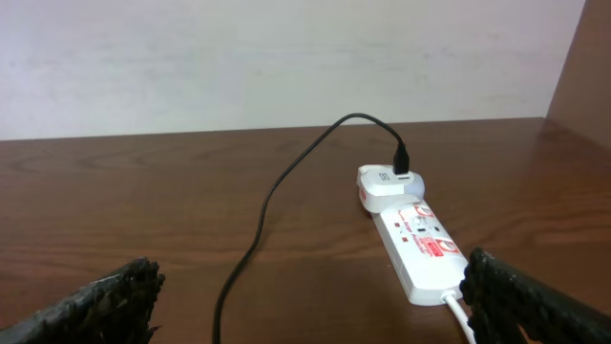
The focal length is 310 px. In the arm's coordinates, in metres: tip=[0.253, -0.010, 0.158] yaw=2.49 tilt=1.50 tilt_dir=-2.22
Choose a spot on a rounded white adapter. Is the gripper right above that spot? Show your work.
Rounded white adapter: at (387, 183)
Spot straight below the gripper: below the picture
Gap right in the picture ≈ 0.091 m
Gap up in the picture ≈ 0.234 m
Picture right, in the arm's axes = (cos(yaw), sin(yaw)) = (cos(2.49), sin(2.49)) = (-0.795, 0.606)
Picture up, in the arm's axes = (-sin(yaw), cos(yaw)) = (-0.606, -0.795)
Move = gap right · picture right + gap up · picture up = 0.091 · (-0.795, 0.606) + 0.234 · (-0.606, -0.795) = (-0.214, -0.131) m
New position = tip + move = (0.253, -0.010) + (-0.214, -0.131) = (0.039, -0.141) m
Distance to move = √((-0.214)² + (-0.131)²) = 0.251 m
Lined up (within 0.02 m)? 0.251 ≥ 0.02, so no
